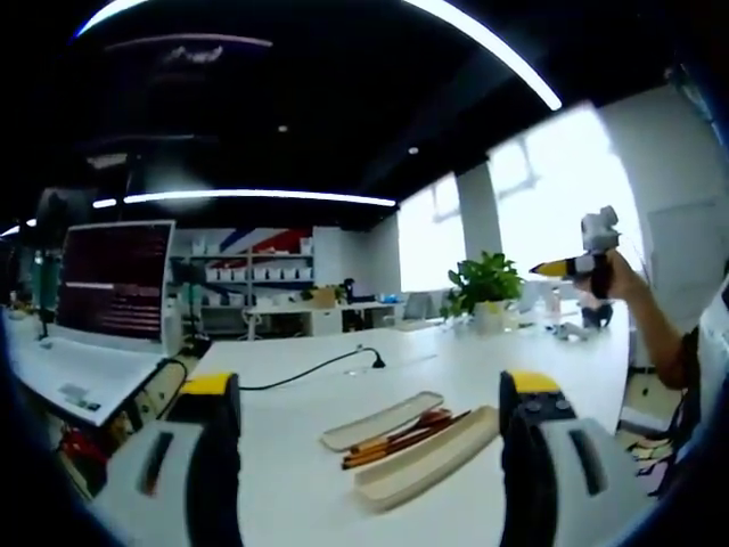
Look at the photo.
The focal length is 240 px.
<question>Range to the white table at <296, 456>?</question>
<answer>In this image, the depth of the white table at <296, 456> is roughly 0.8ft.</answer>
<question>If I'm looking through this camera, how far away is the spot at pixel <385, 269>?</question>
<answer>The camera is separated from the spot at pixel <385, 269> by 17.0ft.</answer>
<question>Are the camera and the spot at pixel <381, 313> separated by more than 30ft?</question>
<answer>No</answer>
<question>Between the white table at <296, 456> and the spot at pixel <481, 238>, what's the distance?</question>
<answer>Measured in 3D, the distance from the white table at <296, 456> to the spot at pixel <481, 238> is 10.5ft.</answer>
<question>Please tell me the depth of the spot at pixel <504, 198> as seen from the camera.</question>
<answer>The estimated depth of the spot at pixel <504, 198> from the camera is 8.4ft.</answer>
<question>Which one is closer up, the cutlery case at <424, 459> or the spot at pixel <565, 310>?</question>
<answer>Looking at the cutlery case at <424, 459> and the spot at pixel <565, 310>, what sits nearer the lens is the cutlery case at <424, 459>.</answer>
